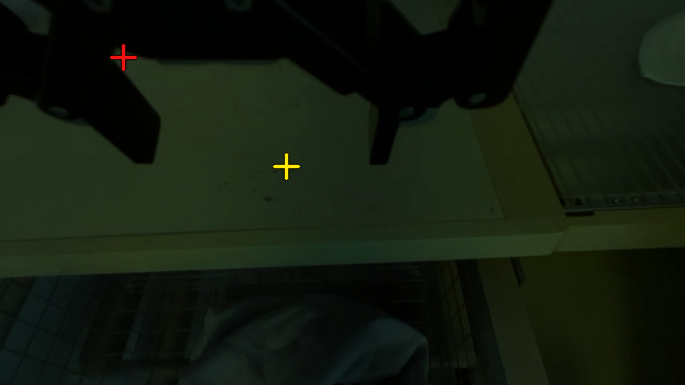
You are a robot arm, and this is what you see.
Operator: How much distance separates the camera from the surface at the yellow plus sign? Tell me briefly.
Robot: About 34.6 cm.
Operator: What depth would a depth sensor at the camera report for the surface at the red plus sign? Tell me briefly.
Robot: Somewhere near 46.9 cm.
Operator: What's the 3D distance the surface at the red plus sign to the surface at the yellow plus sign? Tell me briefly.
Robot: Best guess: 28.1 cm.
